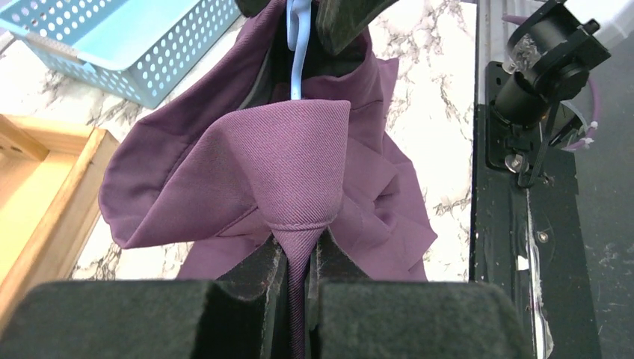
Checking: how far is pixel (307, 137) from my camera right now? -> 0.097 m
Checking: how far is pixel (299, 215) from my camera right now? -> 0.098 m
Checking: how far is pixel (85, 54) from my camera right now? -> 0.373 m
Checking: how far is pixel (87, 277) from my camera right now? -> 0.334 m
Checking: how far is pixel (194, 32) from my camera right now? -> 0.451 m
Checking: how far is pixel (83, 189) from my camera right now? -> 0.337 m
